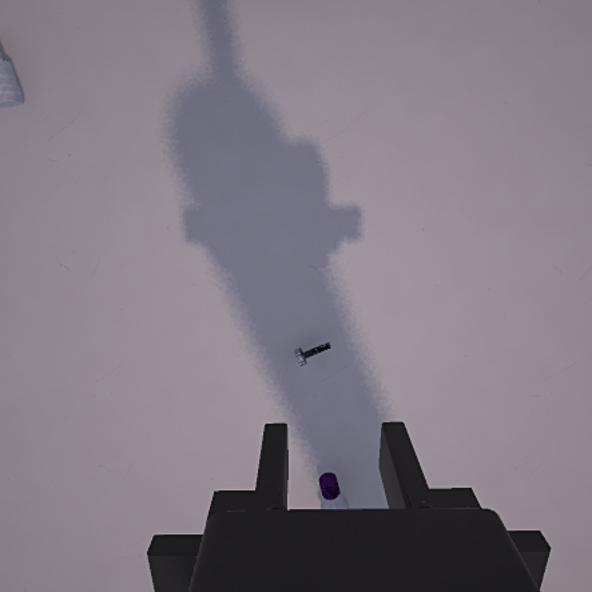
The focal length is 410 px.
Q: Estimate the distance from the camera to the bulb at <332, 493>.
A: around 29.8 cm
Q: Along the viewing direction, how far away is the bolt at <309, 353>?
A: around 27.3 cm
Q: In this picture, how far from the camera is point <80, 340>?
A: around 28.0 cm
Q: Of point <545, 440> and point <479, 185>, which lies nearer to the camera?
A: point <479, 185>
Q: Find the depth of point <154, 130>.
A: around 23.9 cm
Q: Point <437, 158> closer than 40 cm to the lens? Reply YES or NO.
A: YES
